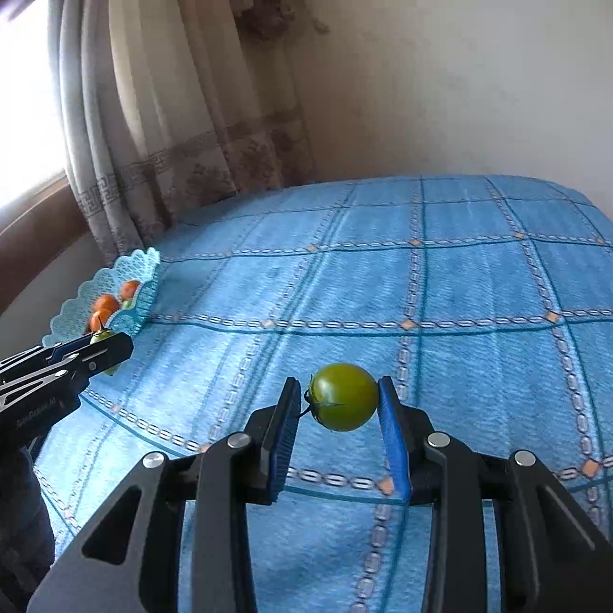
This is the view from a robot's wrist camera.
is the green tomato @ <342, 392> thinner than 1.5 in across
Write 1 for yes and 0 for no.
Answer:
1
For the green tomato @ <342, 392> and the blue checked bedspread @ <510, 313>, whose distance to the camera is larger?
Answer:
The blue checked bedspread sits farther back.
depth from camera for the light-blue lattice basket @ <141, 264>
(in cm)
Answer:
About 35.5 cm.
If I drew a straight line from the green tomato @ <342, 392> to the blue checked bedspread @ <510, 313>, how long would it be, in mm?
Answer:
Best guess: 177 mm.
